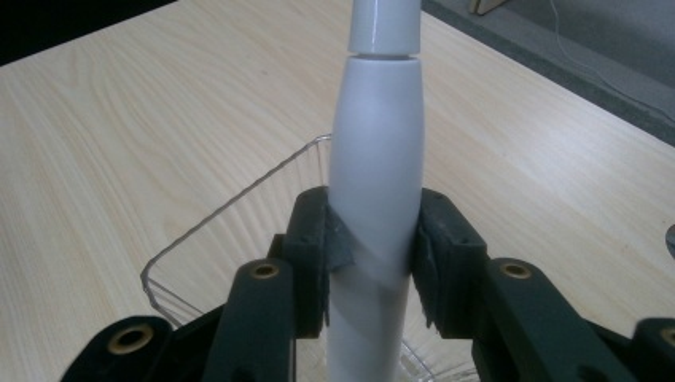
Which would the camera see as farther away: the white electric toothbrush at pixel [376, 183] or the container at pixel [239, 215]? The container
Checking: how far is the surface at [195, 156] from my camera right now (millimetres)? 288 millimetres
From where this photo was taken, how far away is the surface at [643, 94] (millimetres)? 1380 millimetres
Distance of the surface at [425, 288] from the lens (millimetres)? 84 millimetres
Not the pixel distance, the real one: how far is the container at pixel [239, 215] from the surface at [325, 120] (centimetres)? 11.6 centimetres
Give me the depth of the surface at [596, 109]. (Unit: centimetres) 32.0 centimetres
